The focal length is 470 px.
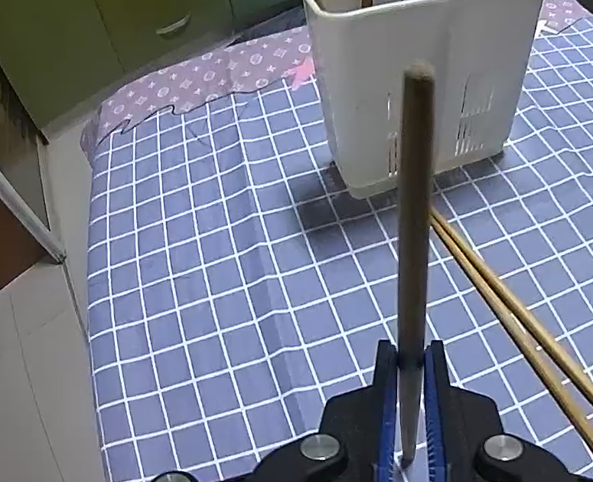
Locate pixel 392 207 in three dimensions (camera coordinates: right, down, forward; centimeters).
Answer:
(7.0, -2.5, 34.2)

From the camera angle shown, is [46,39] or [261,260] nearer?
[261,260]

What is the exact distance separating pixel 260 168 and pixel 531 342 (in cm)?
24.8

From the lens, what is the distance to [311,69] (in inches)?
17.80

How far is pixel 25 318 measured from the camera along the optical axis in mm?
1265

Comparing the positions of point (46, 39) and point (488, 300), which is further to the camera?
point (46, 39)

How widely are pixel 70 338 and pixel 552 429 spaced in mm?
1260

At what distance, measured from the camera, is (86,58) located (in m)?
1.544

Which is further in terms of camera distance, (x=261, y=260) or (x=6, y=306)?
(x=6, y=306)

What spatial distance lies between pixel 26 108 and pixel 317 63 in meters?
1.699

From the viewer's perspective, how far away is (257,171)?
388mm

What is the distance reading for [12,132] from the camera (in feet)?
4.454

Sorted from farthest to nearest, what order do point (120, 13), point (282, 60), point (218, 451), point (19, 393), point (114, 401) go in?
point (120, 13)
point (19, 393)
point (282, 60)
point (114, 401)
point (218, 451)

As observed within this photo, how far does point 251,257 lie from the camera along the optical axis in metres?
0.342

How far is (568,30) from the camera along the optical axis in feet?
1.447

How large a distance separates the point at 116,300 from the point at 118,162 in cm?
14.9

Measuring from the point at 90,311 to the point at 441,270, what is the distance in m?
0.266

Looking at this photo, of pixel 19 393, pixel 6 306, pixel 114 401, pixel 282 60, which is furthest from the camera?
pixel 6 306

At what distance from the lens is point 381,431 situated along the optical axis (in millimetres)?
85

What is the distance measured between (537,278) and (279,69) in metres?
0.322

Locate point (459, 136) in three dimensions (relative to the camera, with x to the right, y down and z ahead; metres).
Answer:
(0.115, -0.076, 0.318)

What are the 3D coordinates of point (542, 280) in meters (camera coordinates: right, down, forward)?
(0.165, 0.027, 0.287)

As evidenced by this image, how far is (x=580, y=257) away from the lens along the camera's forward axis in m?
0.290
